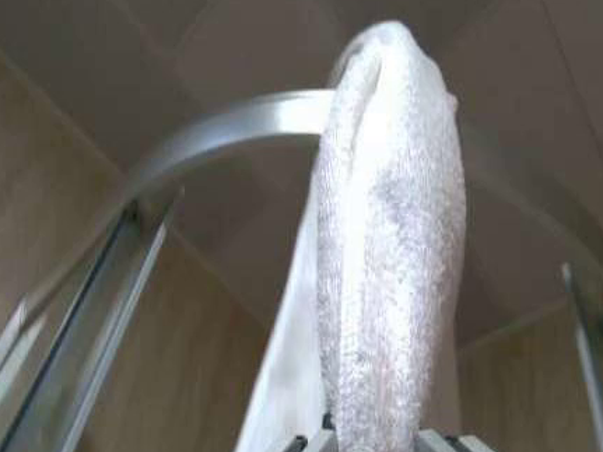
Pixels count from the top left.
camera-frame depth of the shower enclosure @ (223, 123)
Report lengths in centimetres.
55.7 centimetres, roughly.
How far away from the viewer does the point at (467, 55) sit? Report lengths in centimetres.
I'd say 82.8 centimetres.
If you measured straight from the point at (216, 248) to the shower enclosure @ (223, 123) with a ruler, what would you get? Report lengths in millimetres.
Straight line: 628 millimetres.
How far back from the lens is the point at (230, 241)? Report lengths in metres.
The depth is 1.141 metres.
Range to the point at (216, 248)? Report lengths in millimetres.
1159 millimetres from the camera.
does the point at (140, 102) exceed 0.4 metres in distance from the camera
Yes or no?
yes
